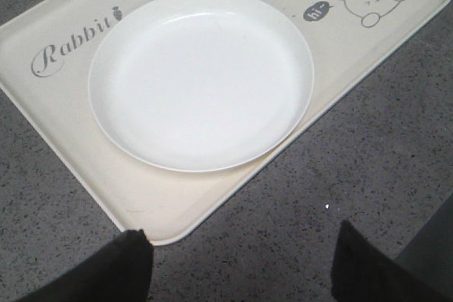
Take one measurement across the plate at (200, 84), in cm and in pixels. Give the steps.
Physical size ~ 18.3 cm
Edges: (88, 86), (312, 86)
Size in pixels = 312 - 88 = 224 px
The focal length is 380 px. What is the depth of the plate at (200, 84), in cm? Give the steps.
Distance from the camera = focal length * physical size / size in pixels = 380 * 18.3 / 224 = 31.0 cm
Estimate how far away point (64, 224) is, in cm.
28.7
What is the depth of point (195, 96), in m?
0.33
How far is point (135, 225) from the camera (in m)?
0.28
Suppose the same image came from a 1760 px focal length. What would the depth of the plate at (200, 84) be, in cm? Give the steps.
Distance from the camera = focal length * physical size / size in pixels = 1760 * 18.3 / 224 = 143.8 cm
